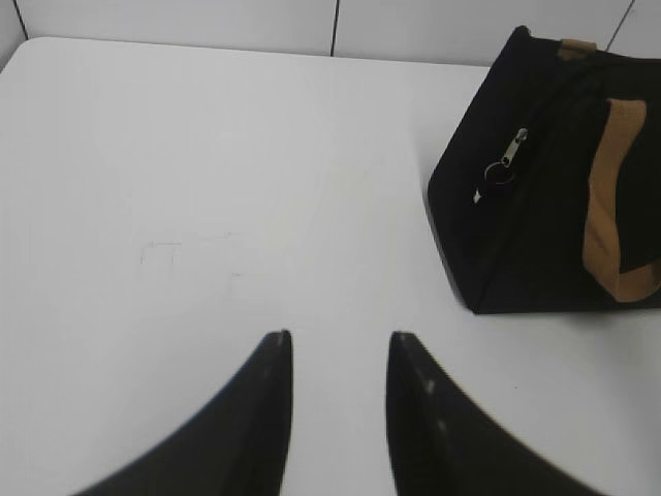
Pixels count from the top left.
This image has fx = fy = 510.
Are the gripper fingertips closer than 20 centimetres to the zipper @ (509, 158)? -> no
